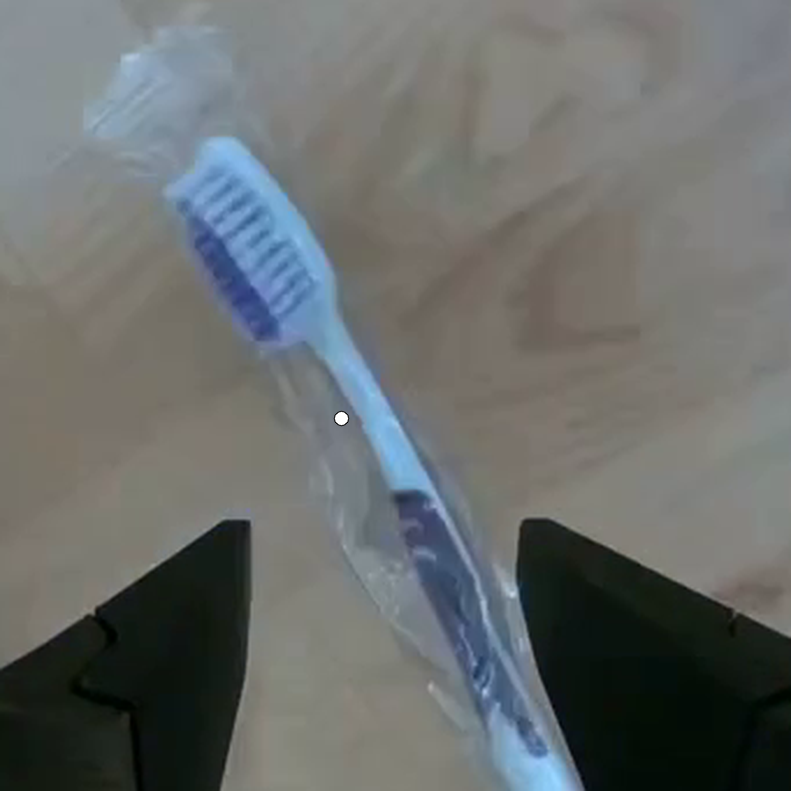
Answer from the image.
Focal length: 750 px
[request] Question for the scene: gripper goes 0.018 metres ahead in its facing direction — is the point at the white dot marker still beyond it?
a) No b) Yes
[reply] b
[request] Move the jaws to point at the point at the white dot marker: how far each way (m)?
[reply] left 0.005 metres, up 0.008 metres
